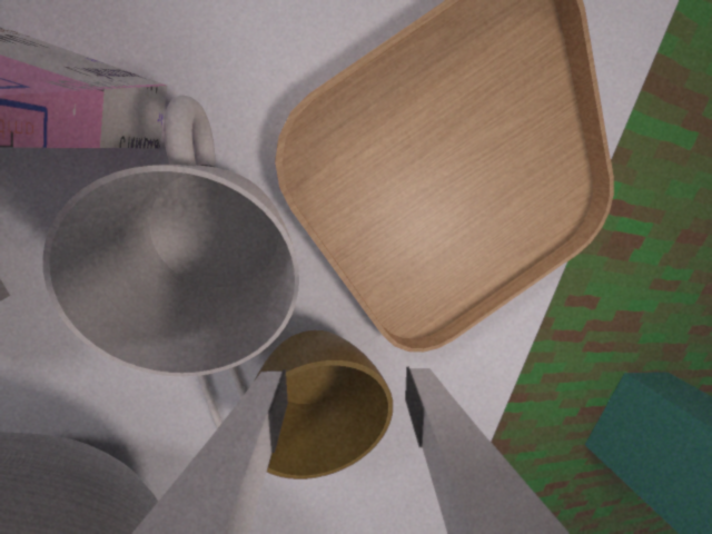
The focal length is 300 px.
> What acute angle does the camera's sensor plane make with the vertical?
Approximately 64 degrees
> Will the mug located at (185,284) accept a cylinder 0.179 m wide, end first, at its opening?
No
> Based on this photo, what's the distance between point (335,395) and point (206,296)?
Approximately 0.148 m
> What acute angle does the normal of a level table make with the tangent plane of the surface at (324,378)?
Approximately 90 degrees
